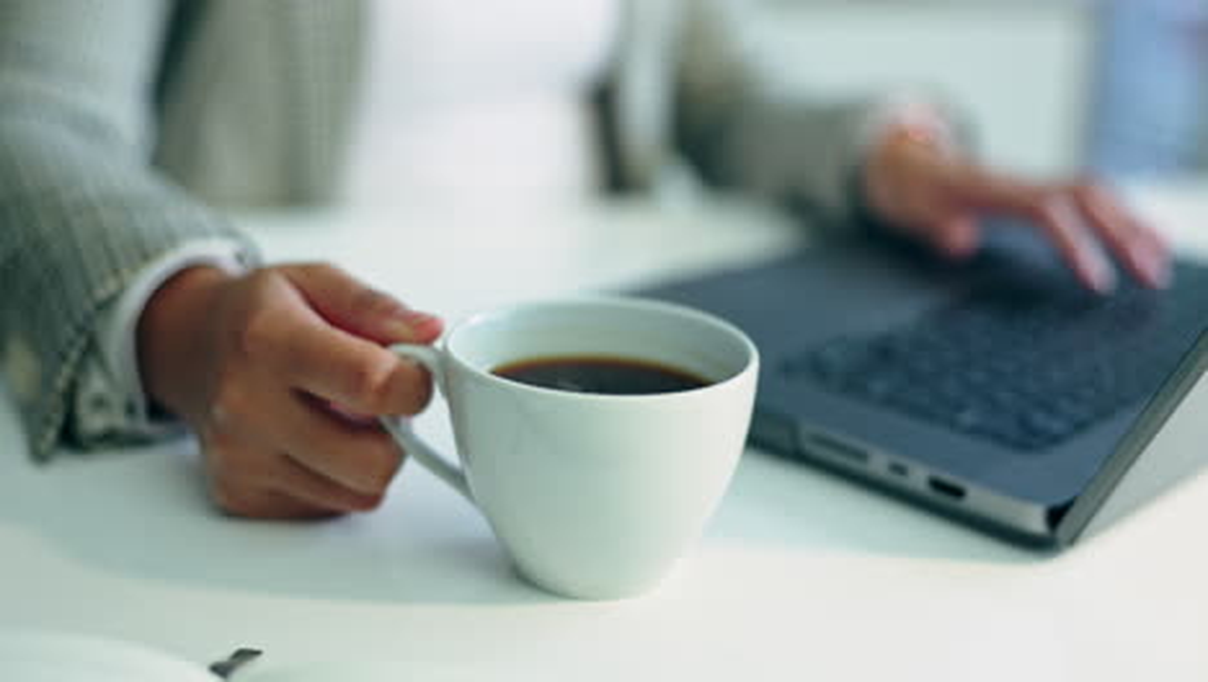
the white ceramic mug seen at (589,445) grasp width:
4 inches
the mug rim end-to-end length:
4 inches
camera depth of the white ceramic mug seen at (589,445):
19 inches
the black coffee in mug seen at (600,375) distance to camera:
21 inches
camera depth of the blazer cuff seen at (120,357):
24 inches
